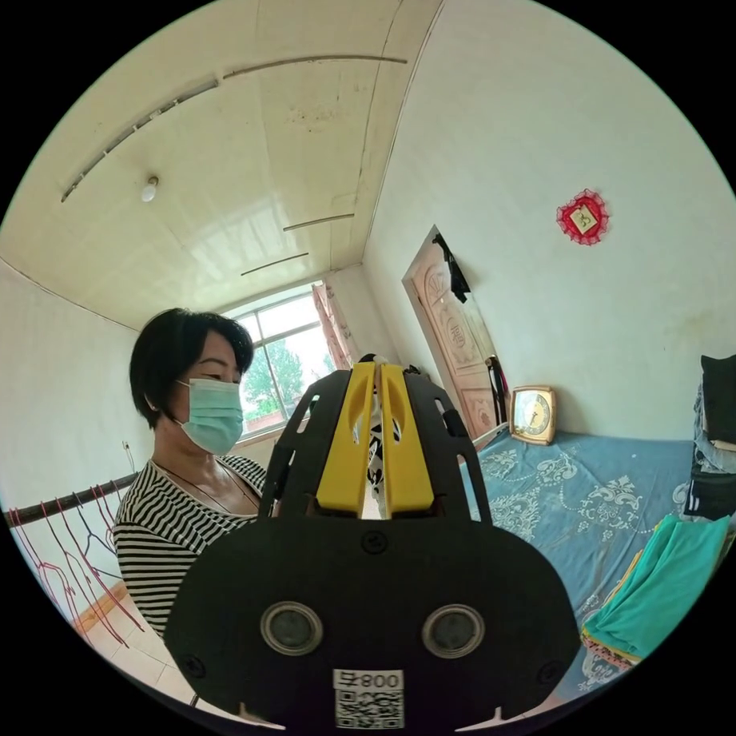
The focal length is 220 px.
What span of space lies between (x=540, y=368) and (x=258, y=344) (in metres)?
3.91

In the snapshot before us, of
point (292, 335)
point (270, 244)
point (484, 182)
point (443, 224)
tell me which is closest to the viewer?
point (484, 182)

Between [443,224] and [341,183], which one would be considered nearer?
[443,224]

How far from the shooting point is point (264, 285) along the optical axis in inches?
131.01

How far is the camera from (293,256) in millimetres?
2921

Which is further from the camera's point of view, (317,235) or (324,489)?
(317,235)

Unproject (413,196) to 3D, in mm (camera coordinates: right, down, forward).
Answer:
(421, -1620, 1726)

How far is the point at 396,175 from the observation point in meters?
1.79

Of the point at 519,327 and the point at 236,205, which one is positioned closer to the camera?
the point at 519,327

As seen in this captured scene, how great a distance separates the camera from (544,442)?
1.03 metres

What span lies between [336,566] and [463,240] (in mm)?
1842

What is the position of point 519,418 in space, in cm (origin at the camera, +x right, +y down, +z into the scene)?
(103.5, 34.2, 128.7)

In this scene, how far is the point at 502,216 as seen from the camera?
1.01 m

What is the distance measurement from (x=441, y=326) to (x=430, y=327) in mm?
245

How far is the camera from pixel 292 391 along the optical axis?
11.726ft

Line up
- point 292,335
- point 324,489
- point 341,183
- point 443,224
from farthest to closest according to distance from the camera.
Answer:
1. point 292,335
2. point 341,183
3. point 443,224
4. point 324,489

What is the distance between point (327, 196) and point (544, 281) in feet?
7.55

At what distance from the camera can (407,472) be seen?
6.6 centimetres

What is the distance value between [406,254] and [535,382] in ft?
6.13

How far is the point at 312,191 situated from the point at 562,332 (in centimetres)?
253.5

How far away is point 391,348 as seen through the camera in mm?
3590

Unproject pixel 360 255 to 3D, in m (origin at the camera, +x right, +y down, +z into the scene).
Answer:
(-0.142, -1.895, 3.484)

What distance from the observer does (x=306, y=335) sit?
3.73m
